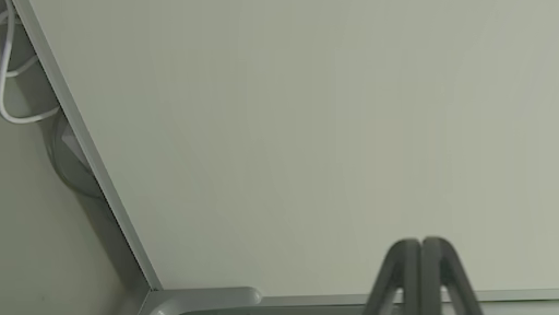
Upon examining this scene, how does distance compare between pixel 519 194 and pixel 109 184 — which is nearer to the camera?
pixel 519 194

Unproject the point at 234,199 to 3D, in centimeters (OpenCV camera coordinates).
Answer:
(-6.1, 6.3, 82.9)

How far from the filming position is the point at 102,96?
0.78 m

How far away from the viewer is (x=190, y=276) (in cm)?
93.9

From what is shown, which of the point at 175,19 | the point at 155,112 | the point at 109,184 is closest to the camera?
the point at 175,19

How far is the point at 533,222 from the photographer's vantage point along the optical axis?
731mm

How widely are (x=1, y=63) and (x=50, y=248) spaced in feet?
0.83

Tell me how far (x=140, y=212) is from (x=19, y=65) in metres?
0.25

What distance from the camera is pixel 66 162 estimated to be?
89.0cm

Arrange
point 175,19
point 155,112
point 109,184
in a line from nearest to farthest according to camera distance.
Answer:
point 175,19, point 155,112, point 109,184

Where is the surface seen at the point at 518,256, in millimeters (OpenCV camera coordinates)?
(367, 152, 770)

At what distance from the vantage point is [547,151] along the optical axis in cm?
66.7

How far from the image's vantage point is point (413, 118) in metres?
0.69

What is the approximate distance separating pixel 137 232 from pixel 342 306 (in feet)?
1.13

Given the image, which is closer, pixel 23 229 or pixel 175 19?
pixel 175 19

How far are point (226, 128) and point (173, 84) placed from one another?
8.3 cm

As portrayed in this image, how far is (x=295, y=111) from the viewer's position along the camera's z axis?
72.8 centimetres

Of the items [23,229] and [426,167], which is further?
[23,229]

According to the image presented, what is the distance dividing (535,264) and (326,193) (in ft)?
1.15

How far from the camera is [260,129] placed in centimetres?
75.5

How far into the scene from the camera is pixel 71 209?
0.90m

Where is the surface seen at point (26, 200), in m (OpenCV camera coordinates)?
(-0.324, 0.061, 0.820)

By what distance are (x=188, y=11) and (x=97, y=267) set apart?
1.533 feet
